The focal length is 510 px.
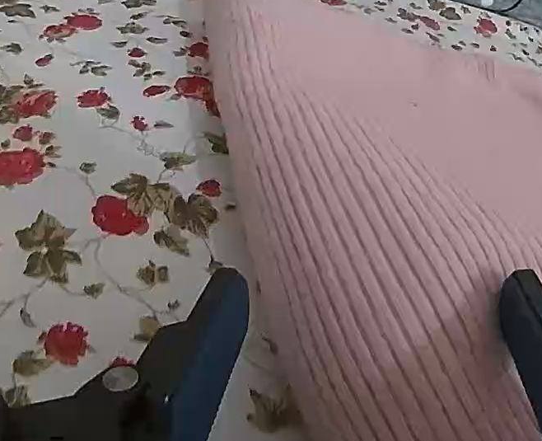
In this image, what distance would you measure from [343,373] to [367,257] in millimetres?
33

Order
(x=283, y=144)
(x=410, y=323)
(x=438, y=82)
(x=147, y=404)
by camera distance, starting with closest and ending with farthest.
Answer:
(x=147, y=404), (x=410, y=323), (x=283, y=144), (x=438, y=82)

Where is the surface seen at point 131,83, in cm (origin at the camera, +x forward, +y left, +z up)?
(21.8, 6.5, 5.9)

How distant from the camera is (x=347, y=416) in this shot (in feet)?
0.378

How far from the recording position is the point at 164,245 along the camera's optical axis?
166 millimetres

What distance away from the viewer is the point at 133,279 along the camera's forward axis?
0.154 m

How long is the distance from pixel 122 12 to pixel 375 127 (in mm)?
170

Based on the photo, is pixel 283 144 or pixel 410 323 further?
pixel 283 144

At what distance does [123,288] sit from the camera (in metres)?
0.151

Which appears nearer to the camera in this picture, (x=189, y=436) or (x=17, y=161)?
(x=189, y=436)

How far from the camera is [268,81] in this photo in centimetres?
18.5

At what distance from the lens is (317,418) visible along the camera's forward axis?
0.121m

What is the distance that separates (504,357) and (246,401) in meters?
0.070

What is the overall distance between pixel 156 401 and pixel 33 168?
0.398ft

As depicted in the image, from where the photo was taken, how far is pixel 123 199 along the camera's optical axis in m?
0.174

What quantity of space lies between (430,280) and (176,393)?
0.243 feet

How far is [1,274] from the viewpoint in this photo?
0.459 ft

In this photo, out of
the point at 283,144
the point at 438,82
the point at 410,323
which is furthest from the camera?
the point at 438,82

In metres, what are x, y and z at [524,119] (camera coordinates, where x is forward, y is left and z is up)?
(0.219, -0.121, 0.047)

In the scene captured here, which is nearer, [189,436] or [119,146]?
[189,436]

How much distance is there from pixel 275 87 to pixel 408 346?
0.352ft

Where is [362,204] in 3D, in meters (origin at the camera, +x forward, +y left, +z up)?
(0.145, -0.026, 0.004)

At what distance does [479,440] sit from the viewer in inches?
4.05
